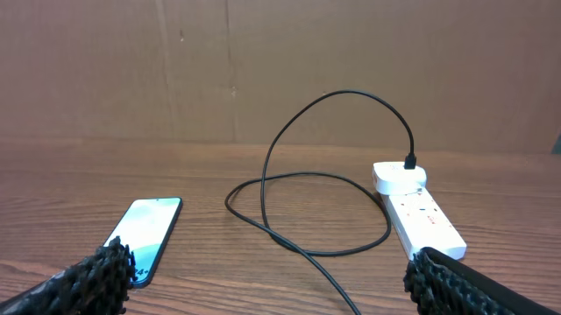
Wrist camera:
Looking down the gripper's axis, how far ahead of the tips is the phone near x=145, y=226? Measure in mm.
231 millimetres in the pointing direction.
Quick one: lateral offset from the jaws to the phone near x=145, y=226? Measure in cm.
Something like 17.9 centimetres to the left.
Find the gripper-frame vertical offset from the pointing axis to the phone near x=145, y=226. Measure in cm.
It's 17.0 centimetres down.
